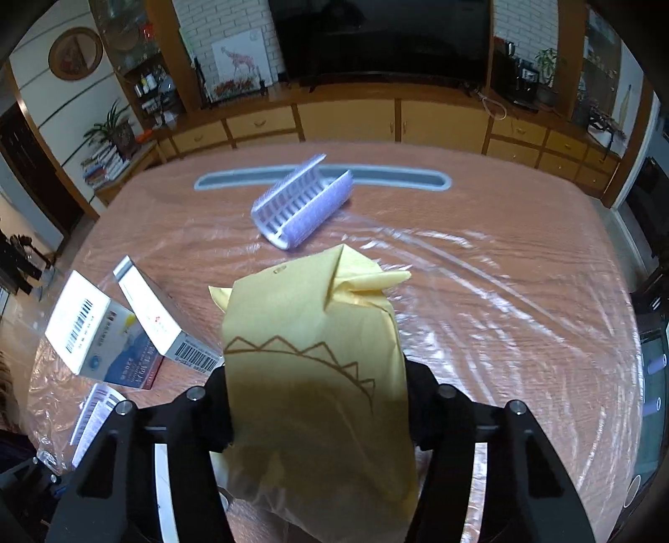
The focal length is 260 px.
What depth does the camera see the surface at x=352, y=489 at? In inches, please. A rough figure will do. 3 in.
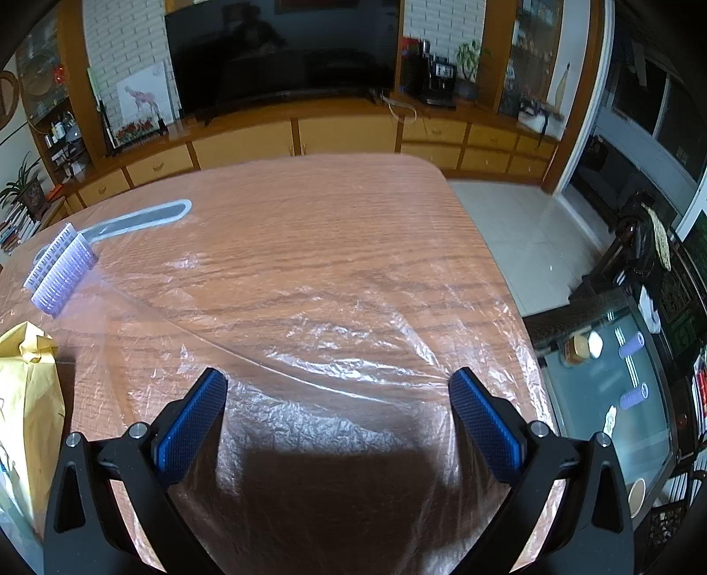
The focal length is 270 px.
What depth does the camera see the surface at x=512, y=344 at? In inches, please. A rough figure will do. 5 in.
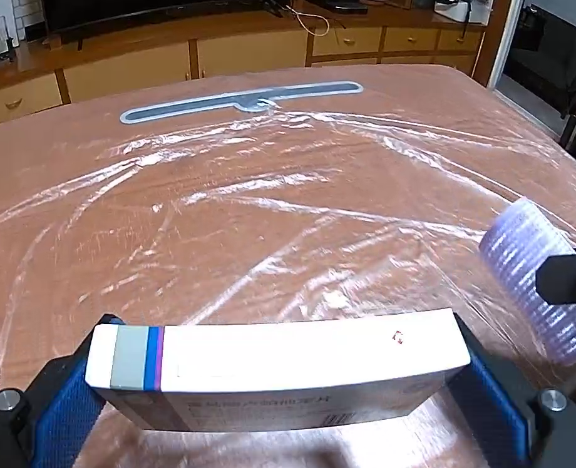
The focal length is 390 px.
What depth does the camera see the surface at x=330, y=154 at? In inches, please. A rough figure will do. 12 in.
